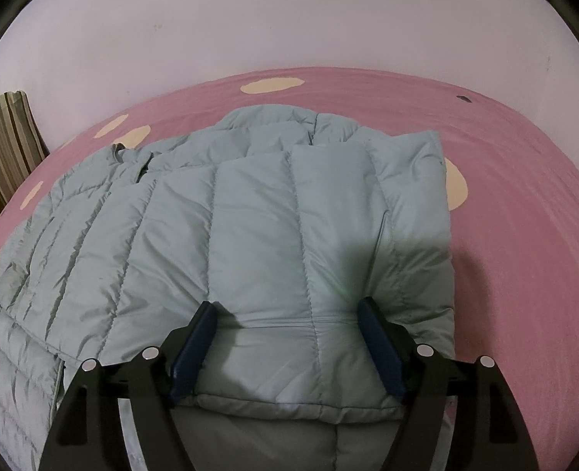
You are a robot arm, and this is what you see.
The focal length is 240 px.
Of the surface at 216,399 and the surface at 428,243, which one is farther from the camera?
surface at 428,243
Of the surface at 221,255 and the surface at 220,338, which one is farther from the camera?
surface at 221,255
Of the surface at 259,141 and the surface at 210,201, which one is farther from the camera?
surface at 259,141
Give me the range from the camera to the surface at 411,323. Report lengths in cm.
9.5
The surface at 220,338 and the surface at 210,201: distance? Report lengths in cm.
8.4
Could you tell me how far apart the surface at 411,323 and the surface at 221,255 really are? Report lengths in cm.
10.1
